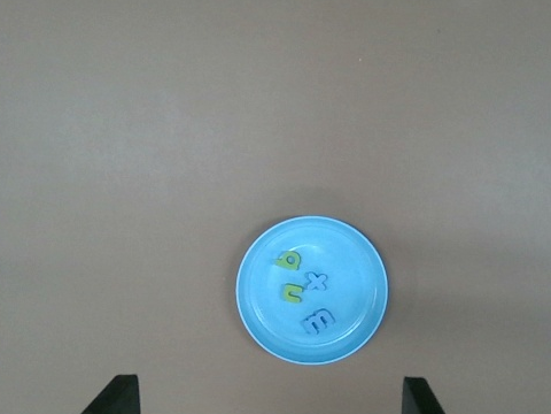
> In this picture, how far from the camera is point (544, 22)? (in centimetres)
~58.4 centimetres
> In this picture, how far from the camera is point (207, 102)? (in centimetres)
~60.4 centimetres
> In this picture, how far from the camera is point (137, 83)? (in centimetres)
~60.6 centimetres
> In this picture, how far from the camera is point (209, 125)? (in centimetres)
~60.5 centimetres
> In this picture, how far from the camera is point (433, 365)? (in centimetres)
~60.3 centimetres
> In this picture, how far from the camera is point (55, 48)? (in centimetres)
~60.8 centimetres
